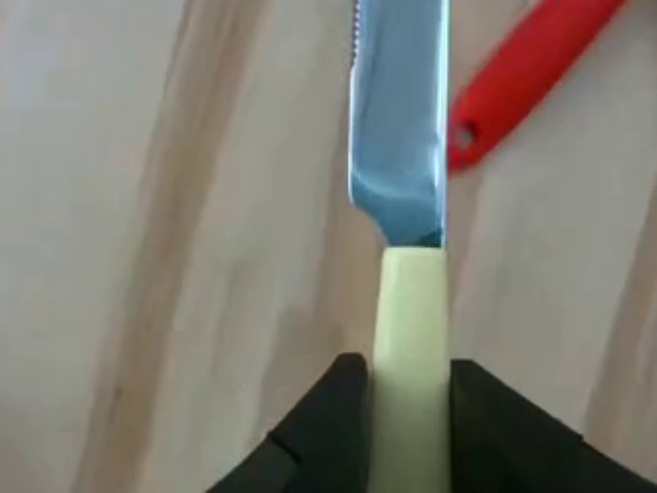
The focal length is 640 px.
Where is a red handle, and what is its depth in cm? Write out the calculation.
Pixel: (531, 60)
Edge pixels: (535, 6), (584, 48)
Size in the image = sqrt((584 - 535)^2 + (48 - 6)^2) = 65 px
True size ≈ 1.6 cm
Distance from the camera = focal length * true size / size in the image = 640 * 1.6 / 65 = 15.8 cm
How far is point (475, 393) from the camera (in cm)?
9.0
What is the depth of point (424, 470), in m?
0.093
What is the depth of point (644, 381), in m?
0.180
